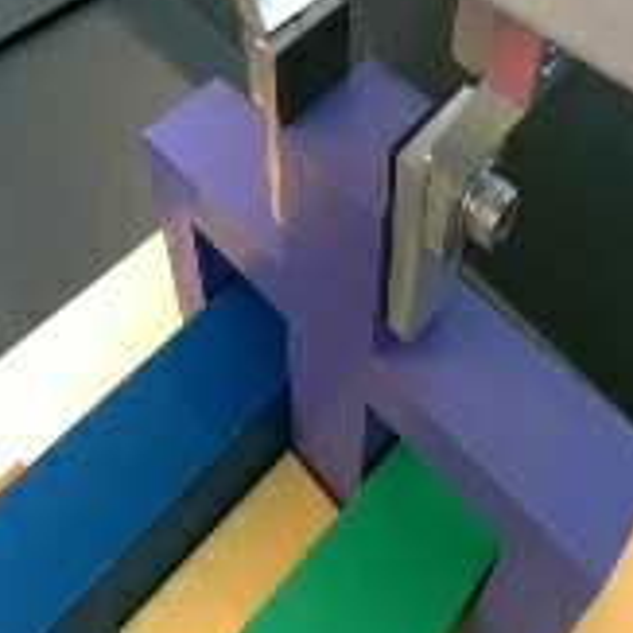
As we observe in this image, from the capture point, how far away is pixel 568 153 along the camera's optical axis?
0.267m

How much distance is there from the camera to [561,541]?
4.79 inches

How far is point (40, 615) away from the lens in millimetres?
155

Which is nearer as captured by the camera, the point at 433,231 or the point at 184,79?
the point at 433,231

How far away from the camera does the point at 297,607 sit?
0.154 meters

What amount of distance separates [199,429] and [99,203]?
19.8 centimetres

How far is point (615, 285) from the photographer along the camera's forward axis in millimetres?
266

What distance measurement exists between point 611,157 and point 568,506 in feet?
0.548

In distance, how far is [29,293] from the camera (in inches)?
12.33

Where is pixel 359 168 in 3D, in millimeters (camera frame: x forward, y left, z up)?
(127, -9, 23)

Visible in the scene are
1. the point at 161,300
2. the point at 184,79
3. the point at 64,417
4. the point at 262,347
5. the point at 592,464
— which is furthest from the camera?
the point at 184,79

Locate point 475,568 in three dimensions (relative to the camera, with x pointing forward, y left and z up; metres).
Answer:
(0.158, -0.043, -0.051)

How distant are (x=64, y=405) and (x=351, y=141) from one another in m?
0.141

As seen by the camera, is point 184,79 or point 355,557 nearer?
point 355,557

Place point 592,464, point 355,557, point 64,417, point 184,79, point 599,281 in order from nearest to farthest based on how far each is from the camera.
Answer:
point 592,464, point 355,557, point 64,417, point 599,281, point 184,79

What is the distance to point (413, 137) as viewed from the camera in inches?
4.61

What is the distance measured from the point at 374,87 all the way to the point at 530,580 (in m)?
0.093

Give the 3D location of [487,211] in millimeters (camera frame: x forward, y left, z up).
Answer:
(109, -31, 14)

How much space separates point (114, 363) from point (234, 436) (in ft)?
0.232

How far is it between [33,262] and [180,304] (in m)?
0.135

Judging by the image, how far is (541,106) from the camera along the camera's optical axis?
10.67 inches

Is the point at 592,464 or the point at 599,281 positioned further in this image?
the point at 599,281

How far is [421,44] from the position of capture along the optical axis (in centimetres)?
30.6
